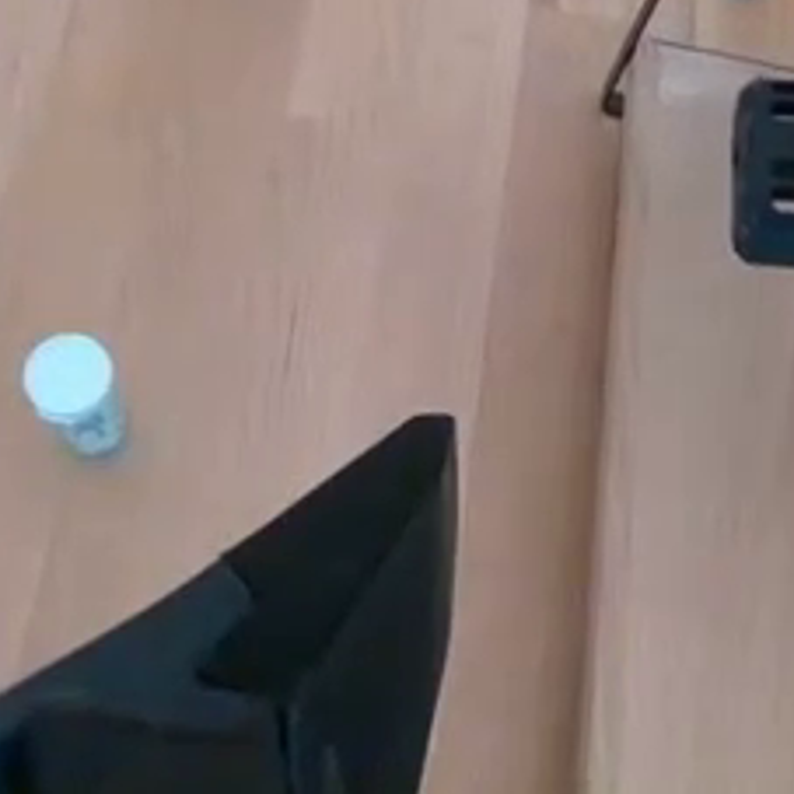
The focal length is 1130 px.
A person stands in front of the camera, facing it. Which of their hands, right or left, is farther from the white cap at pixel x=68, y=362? left
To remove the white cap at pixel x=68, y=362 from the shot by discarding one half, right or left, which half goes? left
